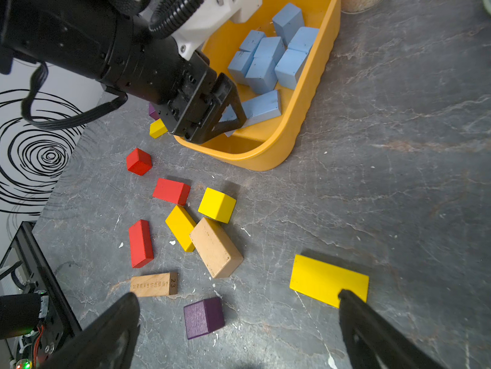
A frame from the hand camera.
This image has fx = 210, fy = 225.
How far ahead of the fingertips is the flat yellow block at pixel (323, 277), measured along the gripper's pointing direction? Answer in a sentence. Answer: Moving straight along its axis, the tool tip reaches the level of the flat yellow block at pixel (323, 277) after 0.06 metres.
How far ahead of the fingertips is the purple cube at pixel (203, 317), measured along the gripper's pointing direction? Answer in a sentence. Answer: Moving straight along its axis, the tool tip reaches the level of the purple cube at pixel (203, 317) after 0.07 metres.
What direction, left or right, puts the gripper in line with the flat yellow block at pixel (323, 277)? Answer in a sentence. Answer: From the hand's current position, the flat yellow block at pixel (323, 277) is to the right.
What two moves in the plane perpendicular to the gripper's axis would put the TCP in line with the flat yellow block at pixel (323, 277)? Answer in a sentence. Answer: The in-plane displacement from the gripper axis to the flat yellow block at pixel (323, 277) amounts to 0.07 metres to the right and 0.06 metres down.
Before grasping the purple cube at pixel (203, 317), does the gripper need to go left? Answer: yes
